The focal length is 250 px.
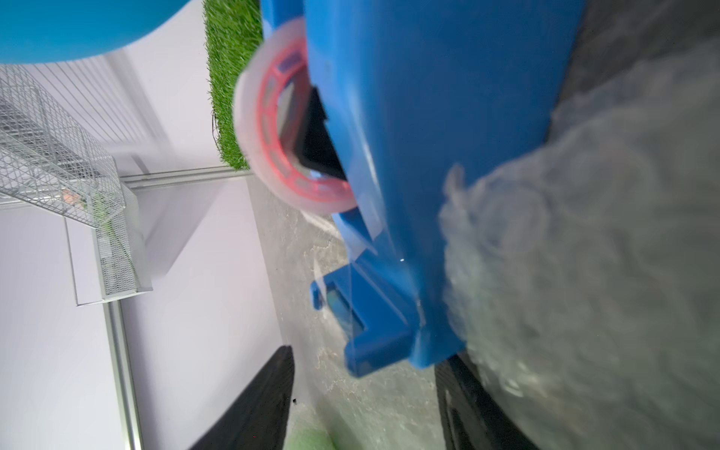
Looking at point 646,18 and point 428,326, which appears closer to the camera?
point 646,18

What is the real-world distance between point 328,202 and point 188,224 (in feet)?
2.833

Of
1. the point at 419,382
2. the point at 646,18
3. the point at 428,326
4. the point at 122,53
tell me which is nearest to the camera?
the point at 646,18

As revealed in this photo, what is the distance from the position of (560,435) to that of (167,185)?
944 mm

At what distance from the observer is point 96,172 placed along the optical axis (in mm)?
559

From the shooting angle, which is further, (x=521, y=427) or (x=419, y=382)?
(x=419, y=382)

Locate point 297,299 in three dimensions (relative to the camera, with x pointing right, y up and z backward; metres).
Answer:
(-0.096, -0.112, -0.378)

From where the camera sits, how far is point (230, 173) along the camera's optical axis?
80.7 cm

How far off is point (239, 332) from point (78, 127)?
0.582m

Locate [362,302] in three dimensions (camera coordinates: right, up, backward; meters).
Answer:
(0.000, -0.025, -0.081)

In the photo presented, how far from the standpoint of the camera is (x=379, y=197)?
49 millimetres

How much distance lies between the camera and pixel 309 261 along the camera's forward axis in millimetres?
275

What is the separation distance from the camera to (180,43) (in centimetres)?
36.6

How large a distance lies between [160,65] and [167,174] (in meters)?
0.441

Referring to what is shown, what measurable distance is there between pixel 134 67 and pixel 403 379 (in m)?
0.542

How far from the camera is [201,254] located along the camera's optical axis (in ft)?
2.490

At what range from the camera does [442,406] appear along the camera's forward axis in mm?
87

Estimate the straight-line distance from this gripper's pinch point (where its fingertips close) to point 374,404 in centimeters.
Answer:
11.9

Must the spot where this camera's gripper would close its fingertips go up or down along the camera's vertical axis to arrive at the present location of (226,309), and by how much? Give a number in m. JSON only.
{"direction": "down", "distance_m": 0.202}

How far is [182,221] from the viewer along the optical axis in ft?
2.472

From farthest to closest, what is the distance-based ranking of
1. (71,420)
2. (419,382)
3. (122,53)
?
1. (71,420)
2. (122,53)
3. (419,382)

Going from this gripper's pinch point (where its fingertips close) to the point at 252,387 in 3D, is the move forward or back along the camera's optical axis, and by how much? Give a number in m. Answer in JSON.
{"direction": "back", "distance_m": 0.024}

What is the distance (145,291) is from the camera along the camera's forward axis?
62.3cm

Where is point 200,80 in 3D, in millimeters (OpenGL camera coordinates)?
(-283, 225, -440)

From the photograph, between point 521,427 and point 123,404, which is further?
point 123,404

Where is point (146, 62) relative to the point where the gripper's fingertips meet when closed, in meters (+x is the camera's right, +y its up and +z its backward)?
(-0.329, 0.273, -0.288)

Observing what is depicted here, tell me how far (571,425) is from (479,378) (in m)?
0.027
